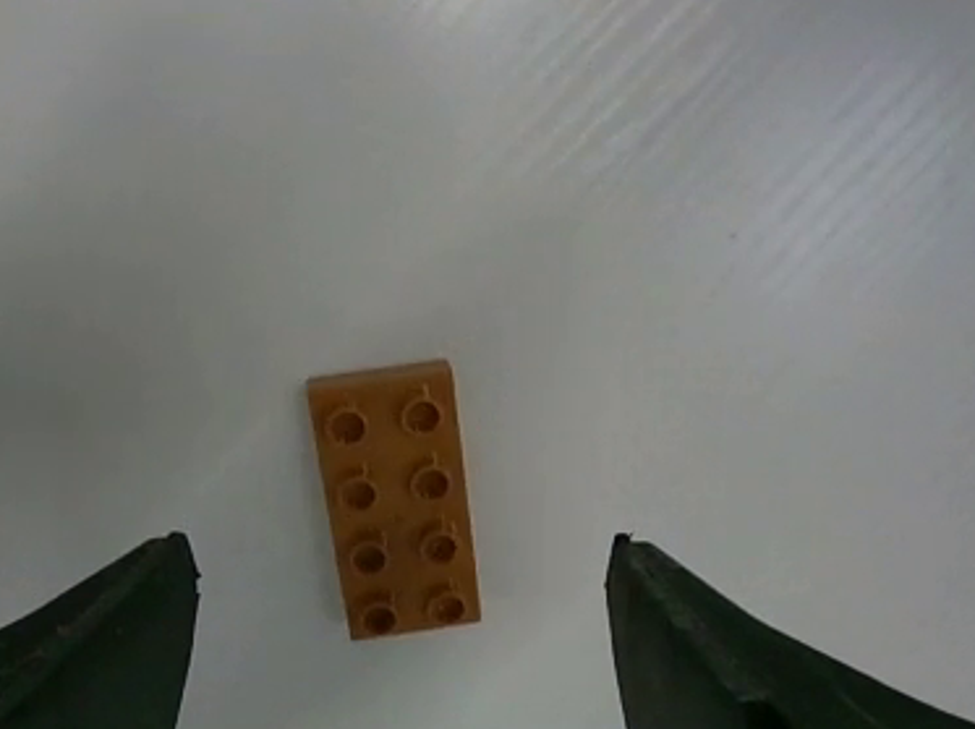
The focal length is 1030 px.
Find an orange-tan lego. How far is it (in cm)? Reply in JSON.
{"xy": [385, 424], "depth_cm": 22.3}
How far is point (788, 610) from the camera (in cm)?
26.1
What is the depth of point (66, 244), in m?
0.21
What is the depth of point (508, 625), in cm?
25.5
